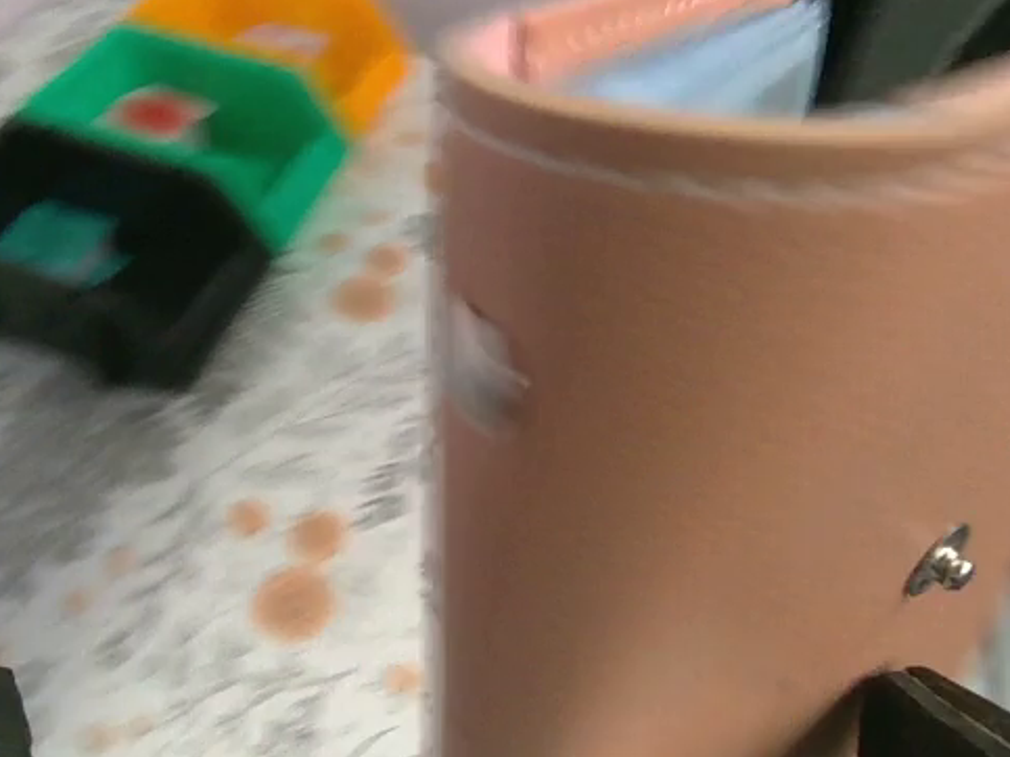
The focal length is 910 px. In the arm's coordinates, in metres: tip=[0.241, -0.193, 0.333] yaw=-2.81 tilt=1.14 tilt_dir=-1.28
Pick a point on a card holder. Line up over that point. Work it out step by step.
Card holder: pixel (820, 314)
Spot straight below the gripper: (445, 717)
Error right in the picture ≈ 0.015 m
Error up in the picture ≈ -0.001 m
Picture right, in the arm's axes = (cos(yaw), sin(yaw)) = (cos(-2.81), sin(-2.81)) = (-0.946, -0.326)
Picture up, in the arm's axes = (-sin(yaw), cos(yaw)) = (0.326, -0.946)
Move = error right × picture right + error up × picture up = 0.015 × (-0.946, -0.326) + (-0.001) × (0.326, -0.946) = (-0.015, -0.004) m
Target = tip + move = (0.241, -0.193) + (-0.015, -0.004) = (0.226, -0.197) m
Distance to move = √((-0.015)² + (-0.004)²) = 0.016 m
Lined up before moving (within 0.02 m)? 0.016 < 0.02, so yes
